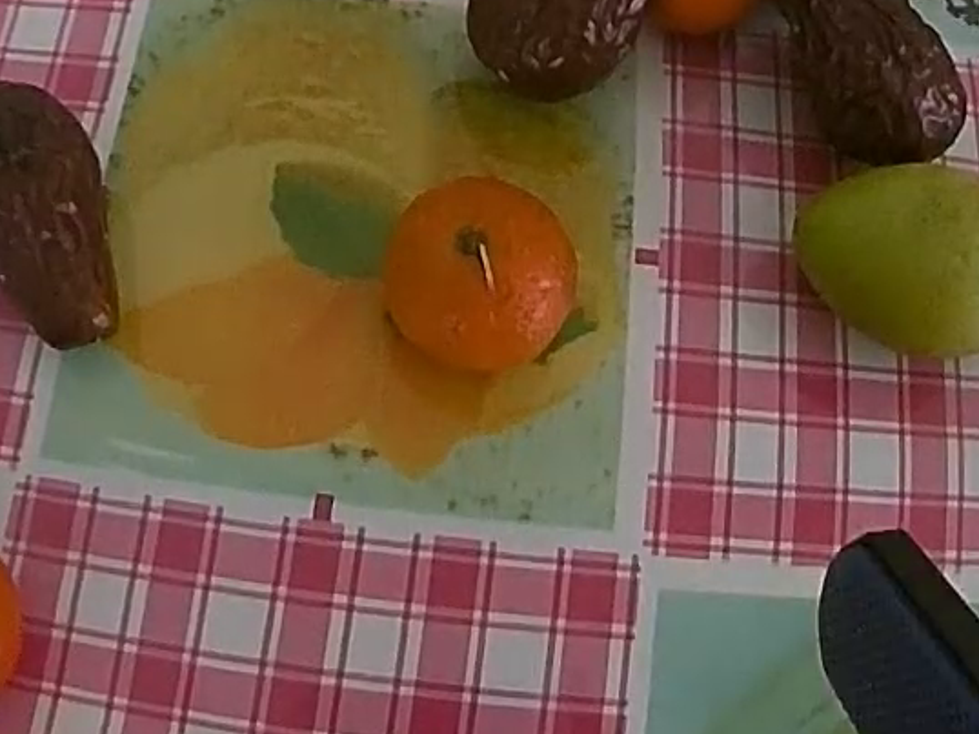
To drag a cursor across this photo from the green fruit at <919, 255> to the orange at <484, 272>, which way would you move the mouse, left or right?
left
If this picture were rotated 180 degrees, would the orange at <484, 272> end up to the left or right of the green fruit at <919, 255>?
right
